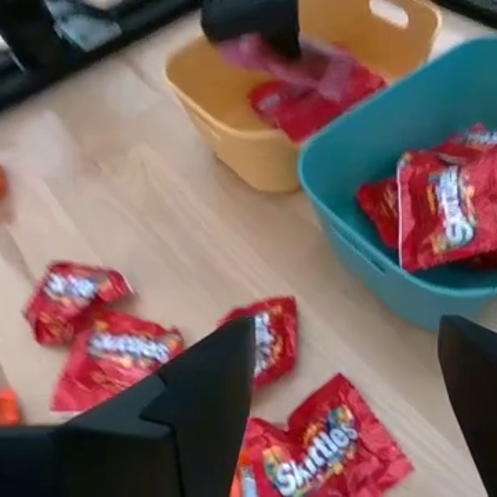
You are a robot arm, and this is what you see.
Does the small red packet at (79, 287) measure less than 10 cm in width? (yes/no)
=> yes
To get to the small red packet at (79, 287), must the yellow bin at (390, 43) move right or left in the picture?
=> left
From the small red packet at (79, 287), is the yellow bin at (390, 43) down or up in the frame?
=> up
